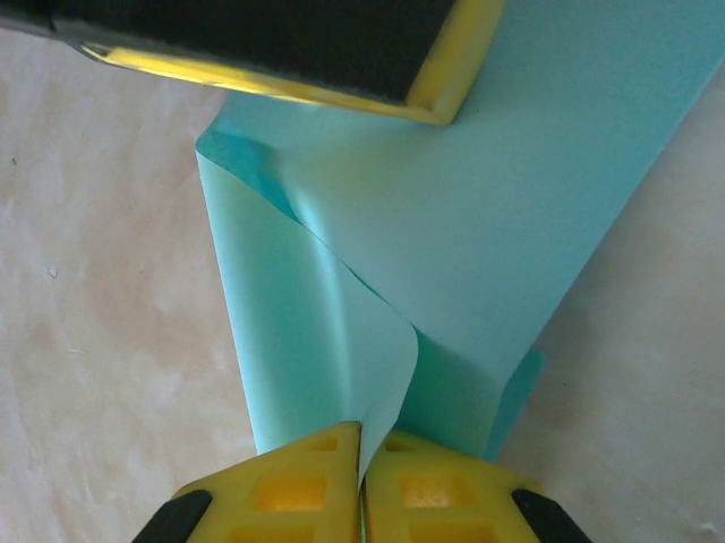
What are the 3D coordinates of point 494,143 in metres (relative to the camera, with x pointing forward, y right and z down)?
(0.086, 0.026, -0.026)

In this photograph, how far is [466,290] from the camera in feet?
0.287

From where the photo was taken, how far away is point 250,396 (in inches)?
4.34

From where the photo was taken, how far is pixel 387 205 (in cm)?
9.6

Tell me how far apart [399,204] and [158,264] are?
79 mm

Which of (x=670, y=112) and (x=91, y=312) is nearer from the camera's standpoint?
(x=670, y=112)

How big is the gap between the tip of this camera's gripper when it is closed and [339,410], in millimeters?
10

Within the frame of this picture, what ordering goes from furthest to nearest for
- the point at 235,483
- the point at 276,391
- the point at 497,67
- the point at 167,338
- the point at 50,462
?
the point at 50,462, the point at 167,338, the point at 276,391, the point at 497,67, the point at 235,483

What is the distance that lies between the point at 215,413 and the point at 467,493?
7.4cm

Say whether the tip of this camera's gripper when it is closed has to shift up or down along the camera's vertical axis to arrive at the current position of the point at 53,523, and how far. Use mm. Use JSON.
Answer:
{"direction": "down", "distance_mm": 46}

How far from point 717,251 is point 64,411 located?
18.1cm

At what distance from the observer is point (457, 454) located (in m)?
0.075

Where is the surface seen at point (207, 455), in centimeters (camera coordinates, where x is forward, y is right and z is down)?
(11.7, -4.1, 4.7)

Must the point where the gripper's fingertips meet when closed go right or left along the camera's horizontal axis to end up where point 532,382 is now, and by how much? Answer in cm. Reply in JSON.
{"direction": "right", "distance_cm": 3.1}

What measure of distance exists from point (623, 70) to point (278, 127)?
7.6 cm

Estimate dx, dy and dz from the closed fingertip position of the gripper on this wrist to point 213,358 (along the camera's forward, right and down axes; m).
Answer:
(0.025, -0.040, -0.013)

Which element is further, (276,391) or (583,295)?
(276,391)

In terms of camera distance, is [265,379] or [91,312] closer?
[265,379]

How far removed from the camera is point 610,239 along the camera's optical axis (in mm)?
78

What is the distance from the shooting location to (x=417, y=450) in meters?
0.076

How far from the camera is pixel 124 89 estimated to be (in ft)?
0.483

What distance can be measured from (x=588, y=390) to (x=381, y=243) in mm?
49

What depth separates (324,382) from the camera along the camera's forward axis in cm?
10.2

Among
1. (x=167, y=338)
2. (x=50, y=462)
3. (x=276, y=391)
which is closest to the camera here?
(x=276, y=391)

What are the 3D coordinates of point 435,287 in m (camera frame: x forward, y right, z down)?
(0.090, 0.015, 0.002)

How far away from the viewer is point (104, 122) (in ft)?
0.494

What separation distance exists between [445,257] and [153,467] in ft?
0.336
